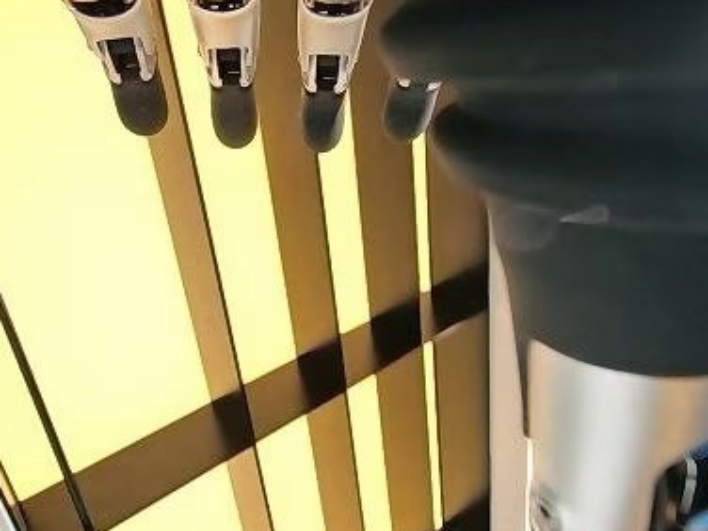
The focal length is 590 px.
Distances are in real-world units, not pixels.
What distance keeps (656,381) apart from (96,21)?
0.351 feet

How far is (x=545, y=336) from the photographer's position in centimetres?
7.4

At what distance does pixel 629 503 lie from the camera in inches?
3.30

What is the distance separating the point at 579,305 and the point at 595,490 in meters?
0.032

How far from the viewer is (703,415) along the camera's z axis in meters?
0.070

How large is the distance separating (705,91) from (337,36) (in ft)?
0.360

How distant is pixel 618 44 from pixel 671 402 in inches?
1.58

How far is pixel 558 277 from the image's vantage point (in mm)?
66

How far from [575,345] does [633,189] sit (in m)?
0.022

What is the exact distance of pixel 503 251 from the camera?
0.073 metres

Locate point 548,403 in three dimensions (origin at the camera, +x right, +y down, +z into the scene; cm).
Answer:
(2.4, 1.8, 7.9)

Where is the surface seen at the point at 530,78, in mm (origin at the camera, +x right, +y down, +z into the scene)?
(16, -17, 58)

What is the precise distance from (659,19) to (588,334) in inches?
1.30

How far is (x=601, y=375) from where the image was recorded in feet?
0.235

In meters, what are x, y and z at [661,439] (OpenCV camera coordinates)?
(0.035, 0.020, 0.075)

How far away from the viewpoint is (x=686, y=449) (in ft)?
0.243

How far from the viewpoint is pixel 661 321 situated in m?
0.065

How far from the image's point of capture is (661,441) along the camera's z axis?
7.5cm
